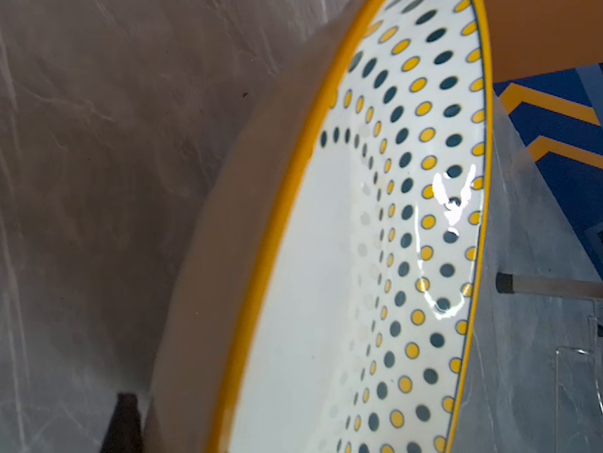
more distant: the point at <410, 323> or the point at <591, 430> ... point at <591, 430>
closer to camera (the point at <170, 192> vs the point at <274, 395>) ... point at <274, 395>
the point at <119, 427> depth value (inches) ... 3.2
the point at <369, 334> distance from viewpoint (inches) ... 8.5
the point at <170, 192> ↔ the point at <369, 334> distance (inches) ... 3.8
the point at <49, 349> depth estimate (inches) ... 6.1
